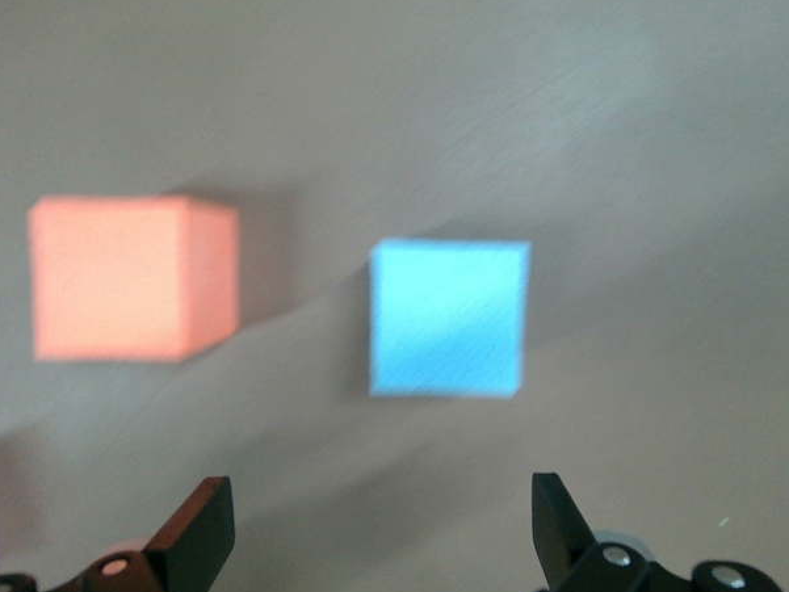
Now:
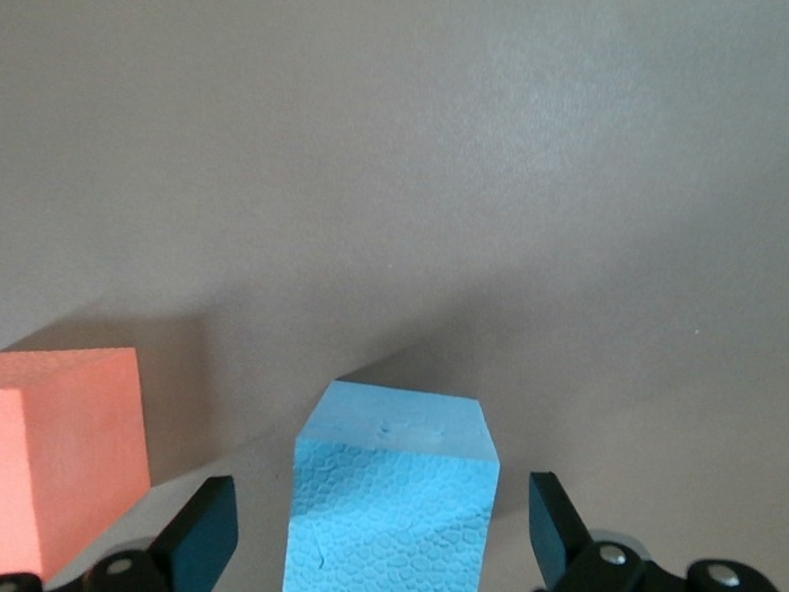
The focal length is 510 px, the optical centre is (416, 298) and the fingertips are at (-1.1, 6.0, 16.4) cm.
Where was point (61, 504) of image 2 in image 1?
[196, 300]
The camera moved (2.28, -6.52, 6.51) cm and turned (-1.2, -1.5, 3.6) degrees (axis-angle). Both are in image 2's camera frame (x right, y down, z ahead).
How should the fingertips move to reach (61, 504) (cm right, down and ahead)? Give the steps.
Same point in image 1: (196, 300)
Lens distortion: small
Without the rotation = (196, 300) rotated by (1.2, 1.5, -3.6) degrees = (212, 303)
Disparity in y = 303 - 504 = -201 px
Pixels from centre = 303 - 298 = 5 px
Depth = (focal length · move down - pixels from centre · move ahead) / disparity = (510 · (-6.52) - 5 · 6.51) / (-201) = (-3325.2 - 32.55) / (-201) = -3357.75 / (-201) = 16.7 cm
Right of the camera ≈ -11.8 cm
Down from the camera ≈ 6.8 cm
Offset = (right, down, depth) - fingertips = (-11.8, 6.8, 16.7) - (-1.1, 6.0, 16.4) = (-10.7, 0.8, 0.3) cm
Would the fingertips close on that exact spot? no
